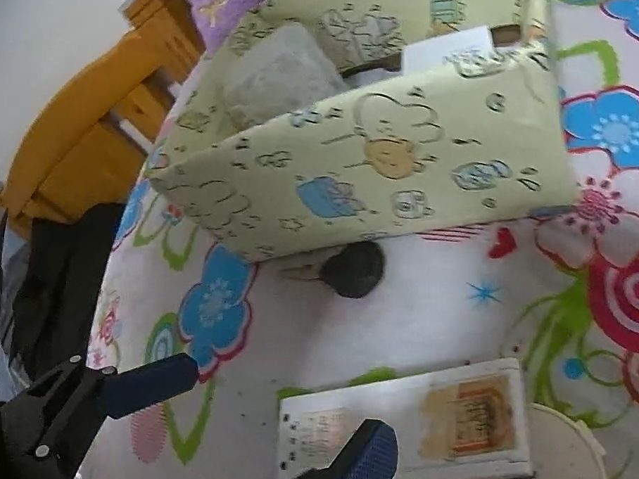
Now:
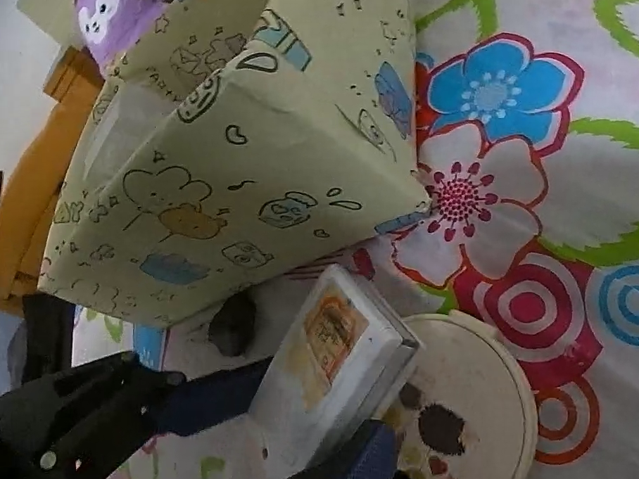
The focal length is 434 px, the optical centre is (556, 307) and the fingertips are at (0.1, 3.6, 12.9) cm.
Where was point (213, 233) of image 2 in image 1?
[402, 175]
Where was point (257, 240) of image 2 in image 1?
[432, 193]
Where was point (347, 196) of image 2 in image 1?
[536, 177]
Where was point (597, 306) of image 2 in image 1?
out of view
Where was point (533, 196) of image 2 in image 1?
out of view
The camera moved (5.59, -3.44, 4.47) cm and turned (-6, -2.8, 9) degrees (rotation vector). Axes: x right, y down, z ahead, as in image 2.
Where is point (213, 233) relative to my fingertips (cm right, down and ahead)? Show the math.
Same point in image 1: (402, 175)
Lens distortion: too large to triangulate
Depth by eye ≈ 11.5 cm
Right of the camera ≈ -12.0 cm
Down from the camera ≈ -2.6 cm
From the fingertips = (right, down, depth) − fingertips = (-12.0, -2.6, 11.5) − (0.1, 3.6, 12.9) = (-12.1, -6.2, -1.4) cm
Between the fingers? no
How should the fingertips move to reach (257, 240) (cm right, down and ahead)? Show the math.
Same point in image 1: (432, 193)
Lens distortion: too large to triangulate
Depth by eye ≈ 13.0 cm
Right of the camera ≈ -10.9 cm
Down from the camera ≈ -2.4 cm
From the fingertips = (right, down, depth) − fingertips = (-10.9, -2.4, 13.0) − (0.1, 3.6, 12.9) = (-11.0, -6.0, 0.1) cm
Between the fingers? no
